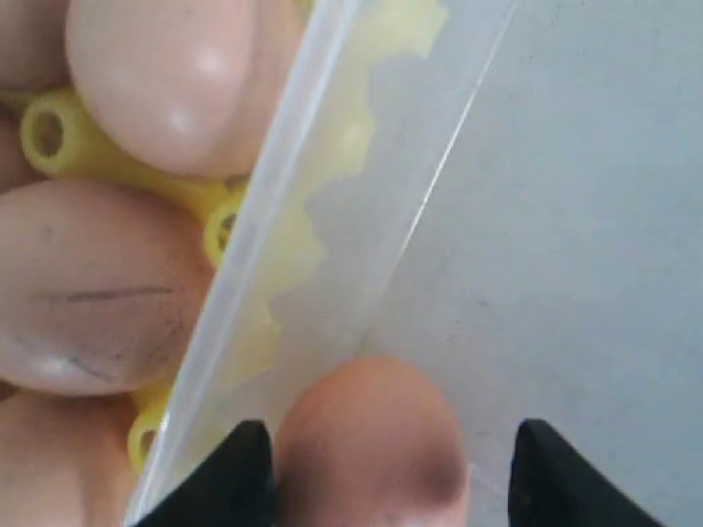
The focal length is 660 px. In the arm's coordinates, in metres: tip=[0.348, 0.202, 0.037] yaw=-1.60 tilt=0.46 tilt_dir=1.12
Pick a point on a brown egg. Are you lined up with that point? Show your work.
Brown egg: at (92, 273)
Where the gripper would land: (394, 468)
Error right in the image ~ -0.049 m
Error up in the image ~ 0.035 m
Image right, in the arm's axes = (cos(yaw), sin(yaw)) = (cos(-1.60), sin(-1.60)) = (-0.029, -1.000)
Image up, in the arm's axes = (-sin(yaw), cos(yaw)) = (1.000, -0.029)
Move = error right * image right + error up * image up = -0.049 * (-0.029, -1.000) + 0.035 * (1.000, -0.029) = (0.036, 0.048) m
New position = tip + move = (0.348, 0.202) + (0.036, 0.048) = (0.384, 0.250) m
Distance to move = sqrt(0.036**2 + 0.048**2) = 0.060 m
Lined up (within 0.02 m)? 0.060 >= 0.02, so no
